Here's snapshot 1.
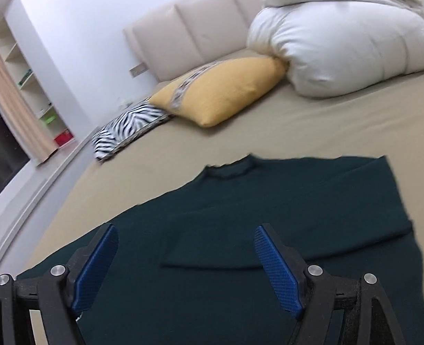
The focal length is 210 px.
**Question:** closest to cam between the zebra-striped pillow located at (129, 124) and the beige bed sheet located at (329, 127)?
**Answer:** The beige bed sheet

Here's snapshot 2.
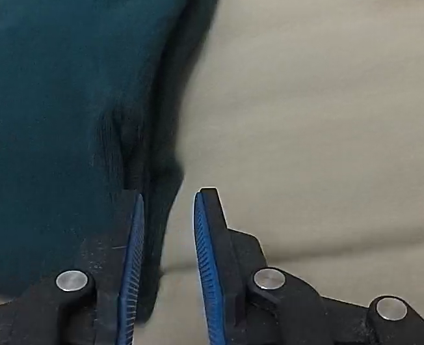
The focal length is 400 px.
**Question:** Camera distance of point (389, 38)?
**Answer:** 19.1 cm

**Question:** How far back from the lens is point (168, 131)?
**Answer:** 22.8 cm

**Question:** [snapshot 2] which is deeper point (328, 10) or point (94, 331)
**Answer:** Point (328, 10)

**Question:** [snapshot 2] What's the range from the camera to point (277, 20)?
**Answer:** 22.7 cm

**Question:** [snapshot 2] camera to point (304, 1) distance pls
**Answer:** 22.5 cm

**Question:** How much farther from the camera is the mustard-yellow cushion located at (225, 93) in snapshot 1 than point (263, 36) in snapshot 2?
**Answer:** 27.4 cm

